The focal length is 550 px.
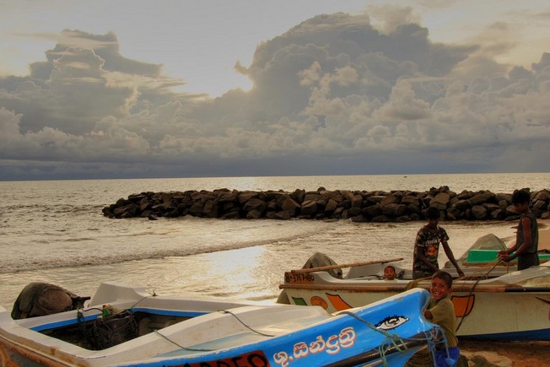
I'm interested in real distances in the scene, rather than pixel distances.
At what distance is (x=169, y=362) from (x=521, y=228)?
5177 millimetres

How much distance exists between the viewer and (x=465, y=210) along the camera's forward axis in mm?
33091

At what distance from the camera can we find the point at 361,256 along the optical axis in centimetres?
1933

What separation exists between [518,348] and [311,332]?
467 cm

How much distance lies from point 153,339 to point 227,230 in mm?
26818

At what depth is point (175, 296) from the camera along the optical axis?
704 cm

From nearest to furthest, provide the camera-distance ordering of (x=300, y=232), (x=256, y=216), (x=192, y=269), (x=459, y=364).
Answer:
(x=459, y=364), (x=192, y=269), (x=300, y=232), (x=256, y=216)

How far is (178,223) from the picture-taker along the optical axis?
122 ft

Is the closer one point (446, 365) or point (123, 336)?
point (446, 365)

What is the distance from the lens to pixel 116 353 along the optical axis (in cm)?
481

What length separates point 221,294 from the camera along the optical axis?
13.8m

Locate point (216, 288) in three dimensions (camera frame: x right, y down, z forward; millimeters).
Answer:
(-1538, 2773, 14639)

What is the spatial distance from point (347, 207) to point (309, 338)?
34.7m

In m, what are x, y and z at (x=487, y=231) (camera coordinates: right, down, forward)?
(10.43, 2.37, 26.58)

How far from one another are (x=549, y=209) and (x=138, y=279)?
82.1 ft

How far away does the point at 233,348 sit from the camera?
13.0 ft

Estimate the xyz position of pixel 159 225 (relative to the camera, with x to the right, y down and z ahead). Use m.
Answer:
(-7.49, 2.77, 36.25)

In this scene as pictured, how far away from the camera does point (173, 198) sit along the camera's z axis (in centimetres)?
4503

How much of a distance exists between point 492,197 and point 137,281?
25.1 metres

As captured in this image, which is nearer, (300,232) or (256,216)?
(300,232)

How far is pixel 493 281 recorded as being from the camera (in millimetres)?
6990

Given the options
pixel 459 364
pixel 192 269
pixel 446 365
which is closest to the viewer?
pixel 446 365
